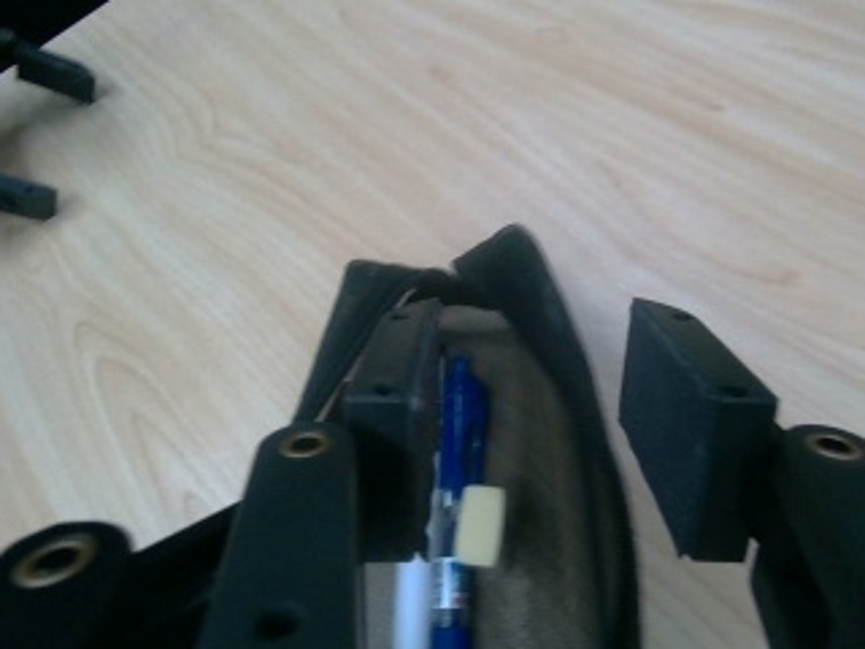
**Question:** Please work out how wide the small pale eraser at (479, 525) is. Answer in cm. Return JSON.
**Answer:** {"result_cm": 1.4}

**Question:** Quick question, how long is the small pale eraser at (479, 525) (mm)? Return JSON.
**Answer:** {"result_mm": 24}

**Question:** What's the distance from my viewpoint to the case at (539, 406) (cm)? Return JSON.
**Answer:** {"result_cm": 22.1}

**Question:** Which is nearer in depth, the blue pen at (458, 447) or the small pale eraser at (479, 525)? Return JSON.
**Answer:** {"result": "small pale eraser"}

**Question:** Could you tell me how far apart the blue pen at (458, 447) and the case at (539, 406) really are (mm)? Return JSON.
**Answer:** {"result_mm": 35}

